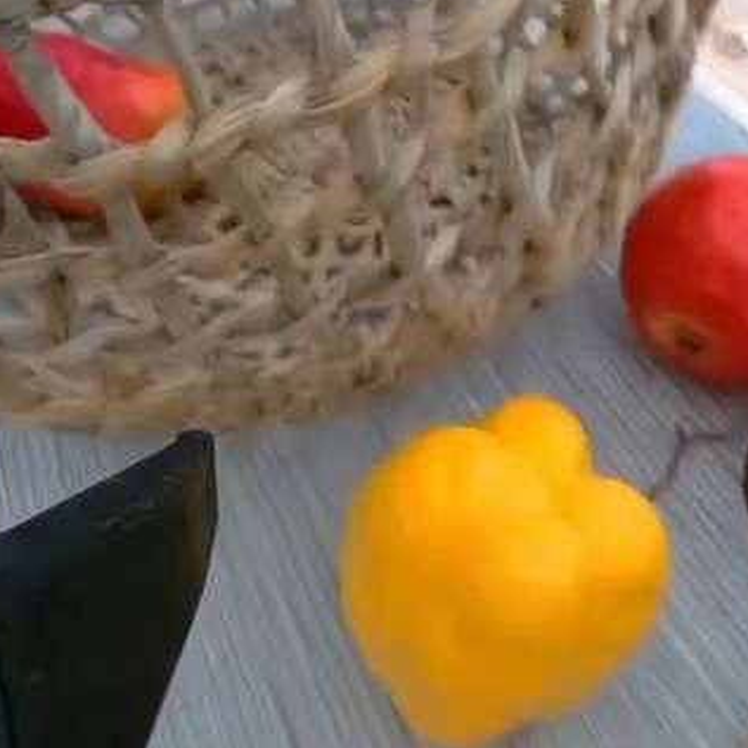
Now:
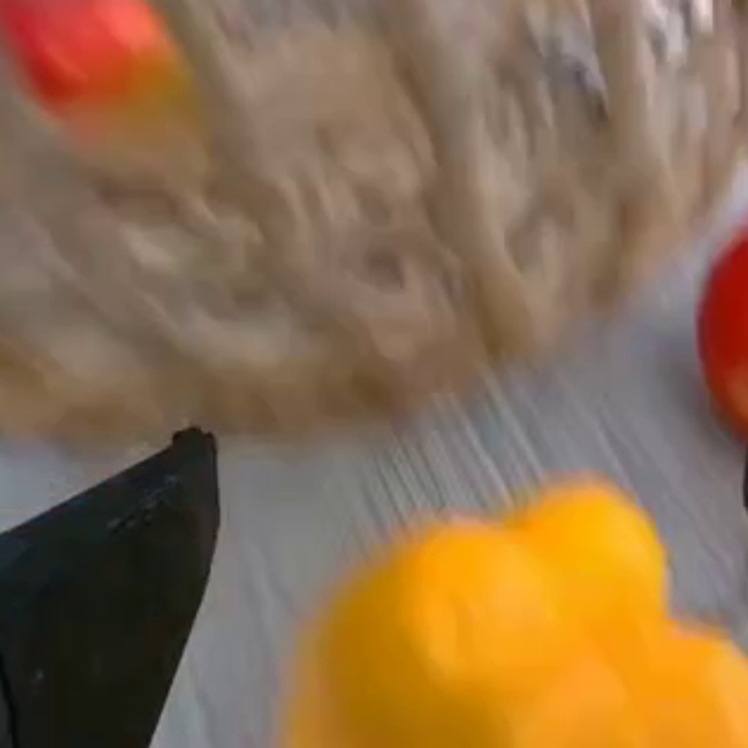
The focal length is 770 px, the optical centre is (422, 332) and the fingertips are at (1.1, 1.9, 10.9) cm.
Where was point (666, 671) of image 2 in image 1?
[588, 508]
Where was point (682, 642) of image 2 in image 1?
[601, 487]
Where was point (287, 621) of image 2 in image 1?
[331, 522]
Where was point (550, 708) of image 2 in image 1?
[511, 532]
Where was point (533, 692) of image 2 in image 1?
[501, 523]
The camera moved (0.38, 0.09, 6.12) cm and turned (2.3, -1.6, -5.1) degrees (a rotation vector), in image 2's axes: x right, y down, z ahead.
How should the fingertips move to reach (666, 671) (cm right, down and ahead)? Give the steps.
Same point in image 1: (588, 508)
Lens distortion: small
Corrected for the turn = (588, 508) rotated by (-2.3, 1.6, 5.1) degrees = (594, 557)
Shift in y = 557 - 671 = -114 px
Pixels from centre = 557 - 332 = 225 px
Depth = (focal length * move down - pixels from centre * move ahead) / shift = (770 * 0.09 - 225 * 6.12) / (-114) = (69.3 - 1377) / (-114) = -1307.7 / (-114) = 11.5 cm
Right of the camera = (x - centre x) * depth / focal length = (666 - 422) * 11.5 / 770 = 3.6 cm
Down from the camera = (y - centre y) * depth / focal length = (671 - 332) * 11.5 / 770 = 5.1 cm
From the fingertips = (right, down, depth) - fingertips = (3.6, 5.1, 11.5) - (1.1, 1.9, 10.9) = (2.5, 3.2, 0.6) cm
Between the fingers? no
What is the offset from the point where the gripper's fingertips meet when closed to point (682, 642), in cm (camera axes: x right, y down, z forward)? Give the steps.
Same point in image 1: (601, 487)
Lens distortion: small
Corrected for the turn = (601, 487) rotated by (-2.3, 1.6, 5.1) degrees = (609, 537)
Shift in y = 537 - 642 = -105 px
Pixels from centre = 537 - 332 = 205 px
Depth = (focal length * move down - pixels from centre * move ahead) / shift = (770 * 0.09 - 205 * 6.12) / (-105) = (69.3 - 1254.6) / (-105) = -1185.3 / (-105) = 11.3 cm
Right of the camera = (x - centre x) * depth / focal length = (682 - 422) * 11.3 / 770 = 3.8 cm
Down from the camera = (y - centre y) * depth / focal length = (642 - 332) * 11.3 / 770 = 4.5 cm
From the fingertips = (right, down, depth) - fingertips = (3.8, 4.5, 11.3) - (1.1, 1.9, 10.9) = (2.7, 2.6, 0.4) cm
Between the fingers? no
